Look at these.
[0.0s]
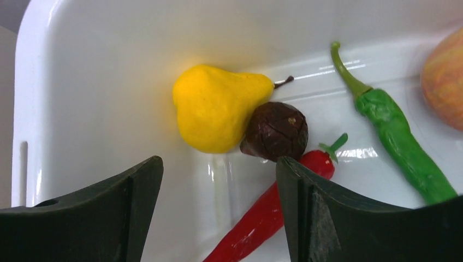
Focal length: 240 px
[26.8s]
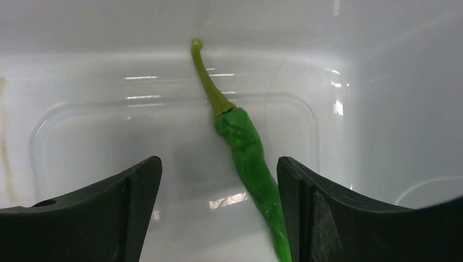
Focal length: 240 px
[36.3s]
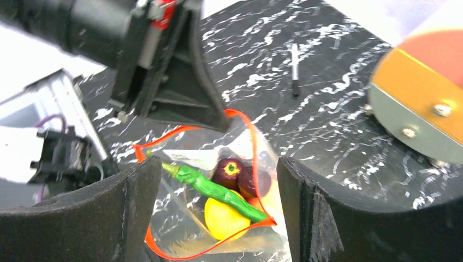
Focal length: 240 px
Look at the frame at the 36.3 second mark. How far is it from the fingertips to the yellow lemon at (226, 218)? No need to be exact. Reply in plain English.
The gap between the jaw tips and the yellow lemon at (226, 218) is about 21 cm.
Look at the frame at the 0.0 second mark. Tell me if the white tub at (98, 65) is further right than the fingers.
no
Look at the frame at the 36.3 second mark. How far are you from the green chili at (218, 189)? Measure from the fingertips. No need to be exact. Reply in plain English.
The gap between the jaw tips and the green chili at (218, 189) is about 19 cm.
